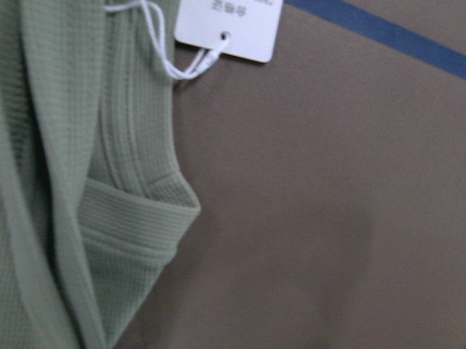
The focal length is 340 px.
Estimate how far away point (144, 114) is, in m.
0.130
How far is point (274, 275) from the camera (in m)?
0.154
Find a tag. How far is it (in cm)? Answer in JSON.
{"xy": [229, 25], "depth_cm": 13.5}
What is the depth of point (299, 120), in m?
0.146
